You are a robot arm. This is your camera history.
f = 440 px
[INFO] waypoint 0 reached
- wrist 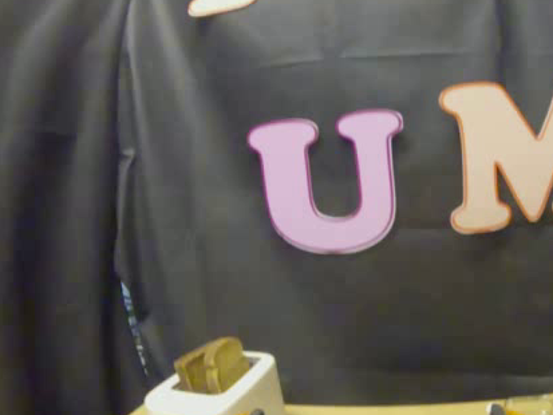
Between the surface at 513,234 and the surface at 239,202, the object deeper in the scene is the surface at 239,202.
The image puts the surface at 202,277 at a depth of 856 millimeters.
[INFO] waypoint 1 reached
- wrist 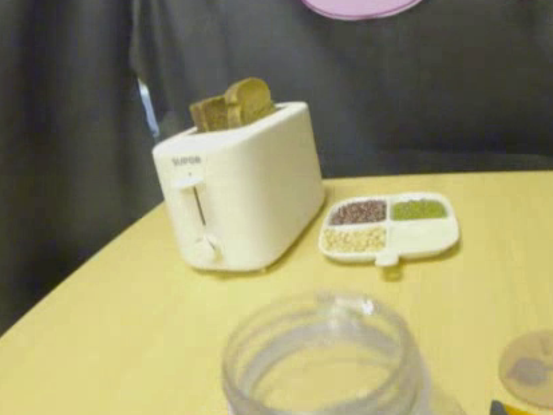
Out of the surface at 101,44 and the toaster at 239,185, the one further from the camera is the surface at 101,44.
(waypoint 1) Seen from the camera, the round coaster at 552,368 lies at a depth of 225 millimeters.
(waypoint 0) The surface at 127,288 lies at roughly 852 millimeters from the camera.
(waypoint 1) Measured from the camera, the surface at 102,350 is 361 millimeters away.
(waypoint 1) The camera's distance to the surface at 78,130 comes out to 705 millimeters.
